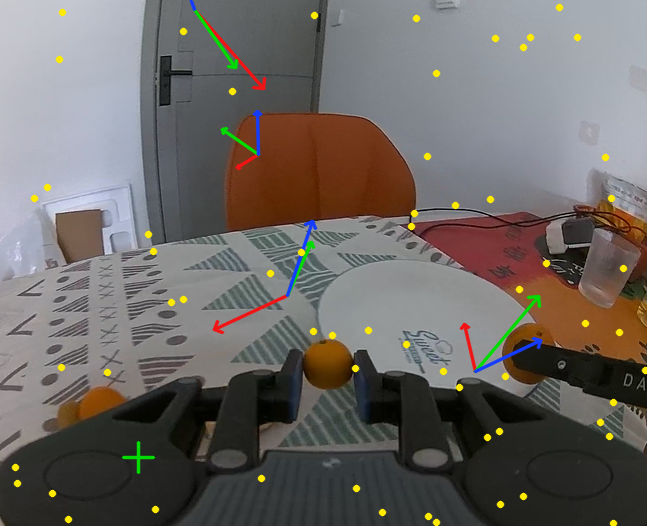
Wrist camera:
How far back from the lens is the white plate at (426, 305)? 34.0cm
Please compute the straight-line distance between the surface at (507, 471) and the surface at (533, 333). 17.5cm
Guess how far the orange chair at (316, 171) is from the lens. 80.2cm
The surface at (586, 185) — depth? 62.9cm
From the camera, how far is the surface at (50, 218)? 120.3cm
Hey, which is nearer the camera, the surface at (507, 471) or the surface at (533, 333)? the surface at (507, 471)
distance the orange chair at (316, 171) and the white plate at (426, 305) 54.5cm
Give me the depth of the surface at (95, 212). 130.7cm
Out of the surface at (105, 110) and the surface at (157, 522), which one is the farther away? the surface at (105, 110)
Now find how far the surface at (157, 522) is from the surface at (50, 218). 172.0cm
